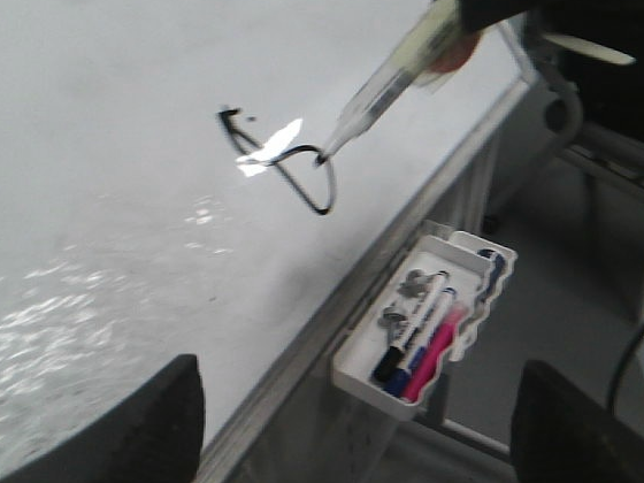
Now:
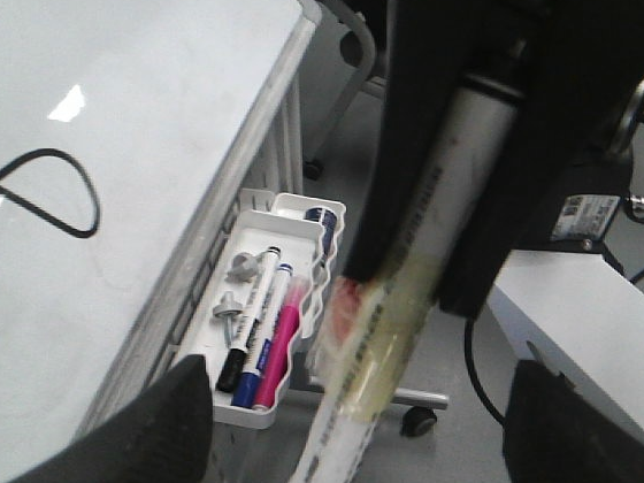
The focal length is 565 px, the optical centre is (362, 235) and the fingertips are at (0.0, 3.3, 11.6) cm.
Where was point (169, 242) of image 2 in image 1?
[372, 235]
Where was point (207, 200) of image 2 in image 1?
[406, 210]
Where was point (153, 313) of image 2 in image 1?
[351, 283]
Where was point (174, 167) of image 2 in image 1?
[389, 179]
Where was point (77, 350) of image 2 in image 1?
[298, 292]
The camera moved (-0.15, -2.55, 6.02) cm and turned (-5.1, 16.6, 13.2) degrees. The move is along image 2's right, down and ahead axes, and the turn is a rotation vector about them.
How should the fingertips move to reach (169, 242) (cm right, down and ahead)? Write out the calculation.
Same point in image 1: (372, 235)
Lens distortion: small
Corrected for the turn = (372, 235) rotated by (5.1, -16.6, -13.2) degrees = (199, 201)
Disparity in y = 201 - 242 = -41 px
Pixels from centre = 201 - 235 = -34 px
Depth = (focal length × move down - pixels from centre × move ahead) / disparity = (565 × (-2.55) - (-34) × 6.02) / (-41) = (-1440.75 - (-204.68)) / (-41) = -1236.07 / (-41) = 30.1 cm
Right of the camera = (x - centre x) × depth / focal length = (169 - 362) × 30.1 / 565 = -10.3 cm
Down from the camera = (y - centre y) × depth / focal length = (242 - 235) × 30.1 / 565 = 0.4 cm
From the fingertips = (right, down, depth) - fingertips = (-10.3, 0.4, 30.1) - (0.0, 3.3, 11.6) = (-10.3, -2.9, 18.5) cm
Between the fingers? no
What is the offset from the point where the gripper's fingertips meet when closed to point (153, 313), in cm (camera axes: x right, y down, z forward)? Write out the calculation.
Same point in image 1: (351, 283)
Lens distortion: small
Corrected for the turn = (351, 283) rotated by (5.1, -16.6, -13.2) degrees = (189, 255)
Disparity in y = 255 - 313 = -58 px
Pixels from centre = 255 - 235 = 20 px
Depth = (focal length × move down - pixels from centre × move ahead) / disparity = (565 × (-2.55) - 20 × 6.02) / (-58) = (-1440.75 - 120.4) / (-58) = -1561.15 / (-58) = 26.9 cm
Right of the camera = (x - centre x) × depth / focal length = (153 - 362) × 26.9 / 565 = -10.0 cm
Down from the camera = (y - centre y) × depth / focal length = (313 - 235) × 26.9 / 565 = 3.7 cm
From the fingertips = (right, down, depth) - fingertips = (-10.0, 3.7, 26.9) - (0.0, 3.3, 11.6) = (-10.0, 0.4, 15.3) cm
Between the fingers? no
